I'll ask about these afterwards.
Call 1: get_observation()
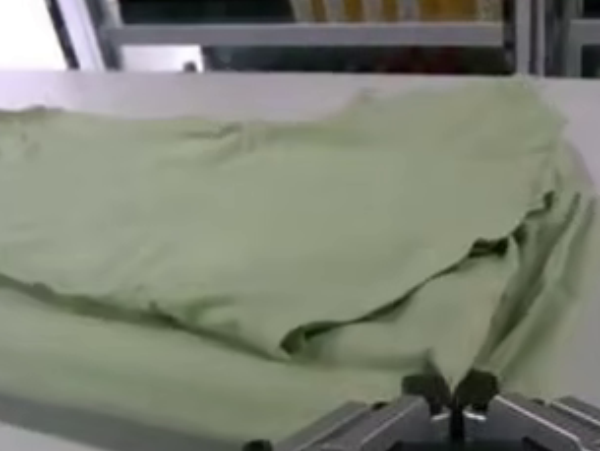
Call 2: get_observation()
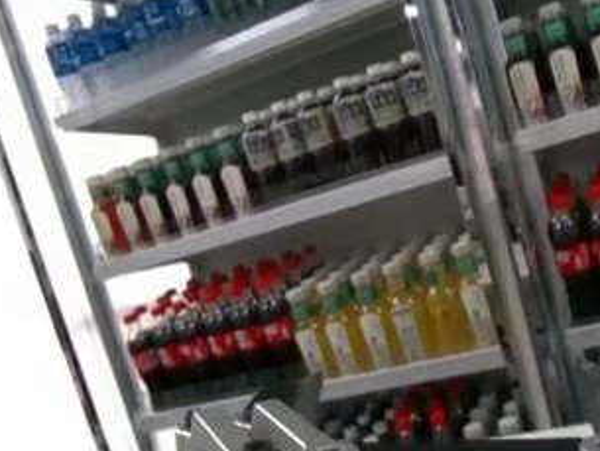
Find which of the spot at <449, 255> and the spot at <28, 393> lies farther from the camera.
The spot at <28, 393> is farther.

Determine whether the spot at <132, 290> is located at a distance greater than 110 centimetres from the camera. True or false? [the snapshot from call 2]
True.

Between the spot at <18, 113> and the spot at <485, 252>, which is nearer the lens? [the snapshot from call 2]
Pretty sure it's the spot at <485, 252>.

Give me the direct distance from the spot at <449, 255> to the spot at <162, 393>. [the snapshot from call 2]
I'd say 74 centimetres.

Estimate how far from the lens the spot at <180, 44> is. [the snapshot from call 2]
It's 148 centimetres away.

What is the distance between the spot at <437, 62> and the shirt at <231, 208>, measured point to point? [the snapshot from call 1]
Somewhere around 96 centimetres.

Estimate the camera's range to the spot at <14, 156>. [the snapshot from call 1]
Estimated at 60 centimetres.

